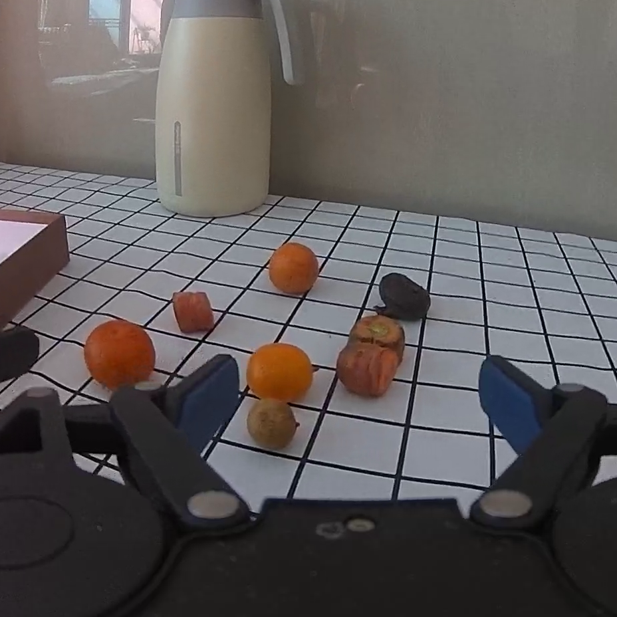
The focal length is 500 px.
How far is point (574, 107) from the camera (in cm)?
53.7
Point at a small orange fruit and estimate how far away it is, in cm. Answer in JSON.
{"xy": [120, 354], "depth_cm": 24.7}
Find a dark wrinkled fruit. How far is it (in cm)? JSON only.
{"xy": [405, 300], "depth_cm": 35.4}
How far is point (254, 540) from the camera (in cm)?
5.0
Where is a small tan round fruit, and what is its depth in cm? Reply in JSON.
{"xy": [272, 423], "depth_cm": 22.4}
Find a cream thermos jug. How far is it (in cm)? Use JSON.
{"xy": [213, 90], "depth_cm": 47.5}
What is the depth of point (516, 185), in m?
0.584
